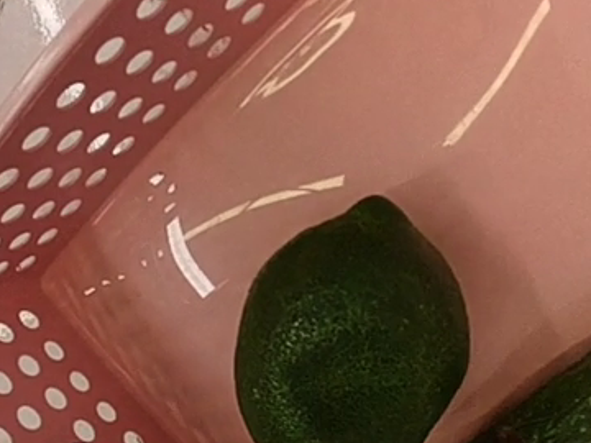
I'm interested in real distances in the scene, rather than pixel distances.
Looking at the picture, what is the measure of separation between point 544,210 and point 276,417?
0.355 ft

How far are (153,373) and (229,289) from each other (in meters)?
0.047

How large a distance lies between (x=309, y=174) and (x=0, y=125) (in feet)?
0.335

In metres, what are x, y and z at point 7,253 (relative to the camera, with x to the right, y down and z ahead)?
(-0.095, 0.012, 0.170)

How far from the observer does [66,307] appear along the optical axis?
0.210 metres

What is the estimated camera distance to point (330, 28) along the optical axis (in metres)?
0.181

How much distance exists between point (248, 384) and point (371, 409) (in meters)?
0.033

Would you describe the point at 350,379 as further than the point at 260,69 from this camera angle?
No

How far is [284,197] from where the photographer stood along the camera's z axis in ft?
0.627

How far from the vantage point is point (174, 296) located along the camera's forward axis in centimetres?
20.3

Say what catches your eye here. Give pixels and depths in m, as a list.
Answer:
- pink basket (97, 127): 0.153 m
- round dark green fruit (350, 342): 0.135 m

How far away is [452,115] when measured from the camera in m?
0.178

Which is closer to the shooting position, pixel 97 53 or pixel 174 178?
pixel 97 53

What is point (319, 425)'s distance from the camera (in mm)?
137

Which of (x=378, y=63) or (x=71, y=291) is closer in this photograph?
(x=378, y=63)

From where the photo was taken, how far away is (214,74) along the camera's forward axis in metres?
0.182

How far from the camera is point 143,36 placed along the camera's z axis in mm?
131

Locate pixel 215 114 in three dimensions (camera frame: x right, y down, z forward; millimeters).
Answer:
(-27, -37, 192)
